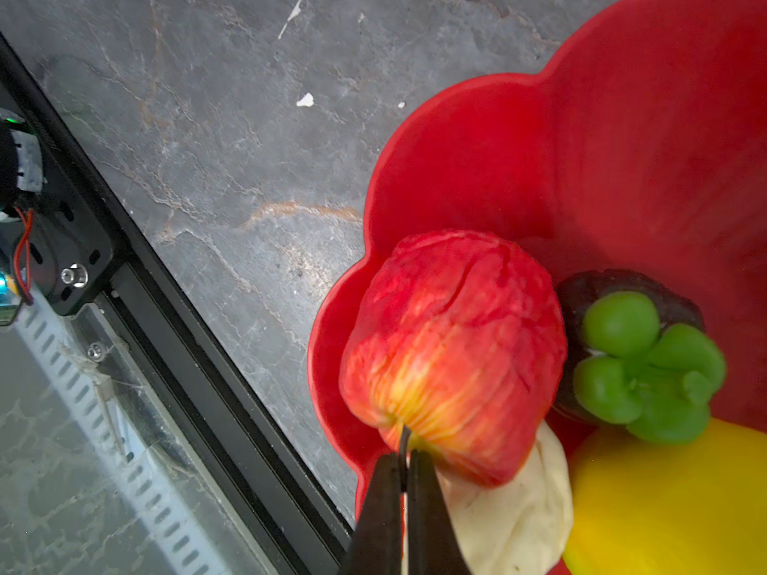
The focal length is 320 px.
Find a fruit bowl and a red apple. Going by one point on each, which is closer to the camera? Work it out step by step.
Fruit bowl: at (675, 158), depth ~ 13.4 cm
Red apple: at (455, 356), depth ~ 8.7 cm
Comparison: 8.7 < 13.4
Closer: red apple
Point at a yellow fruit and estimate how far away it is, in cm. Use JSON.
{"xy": [720, 506], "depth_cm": 10.5}
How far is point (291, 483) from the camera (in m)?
0.202
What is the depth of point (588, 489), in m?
0.125
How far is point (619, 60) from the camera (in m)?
0.113
